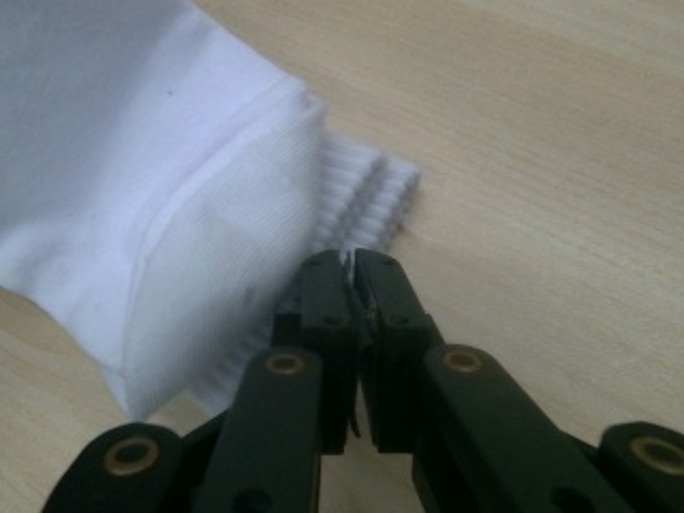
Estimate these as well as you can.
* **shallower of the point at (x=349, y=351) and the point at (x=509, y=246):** The point at (x=349, y=351)
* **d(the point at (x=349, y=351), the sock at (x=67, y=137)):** 9 centimetres
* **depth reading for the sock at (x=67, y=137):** 11 centimetres
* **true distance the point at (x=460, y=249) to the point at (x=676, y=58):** 7 centimetres
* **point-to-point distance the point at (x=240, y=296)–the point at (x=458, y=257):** 6 centimetres
